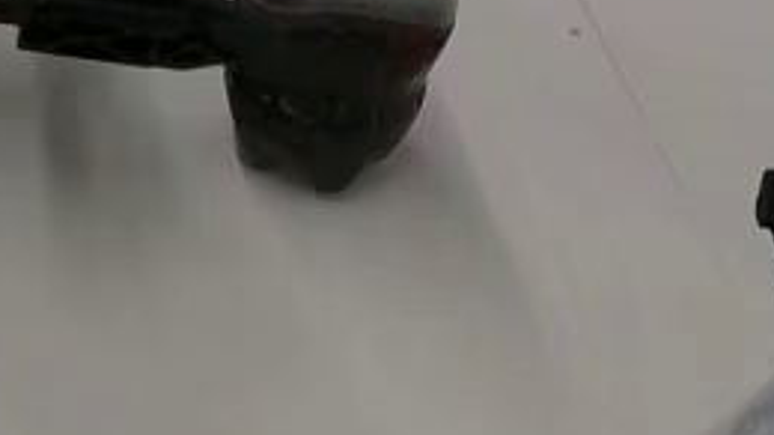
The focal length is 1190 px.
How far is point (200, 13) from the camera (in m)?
0.35
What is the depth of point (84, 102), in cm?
41.1
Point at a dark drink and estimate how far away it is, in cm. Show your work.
Position in the image: (343, 43)
Opposite edges: (238, 62), (423, 90)
Apparent size = sqrt((423 - 238)^2 + (90 - 62)^2) = 187 px
Physical size: about 6.1 cm
Depth = focal length * physical size / apparent size = 1190 * 6.1 / 187 = 38.8 cm
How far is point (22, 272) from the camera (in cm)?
36.1
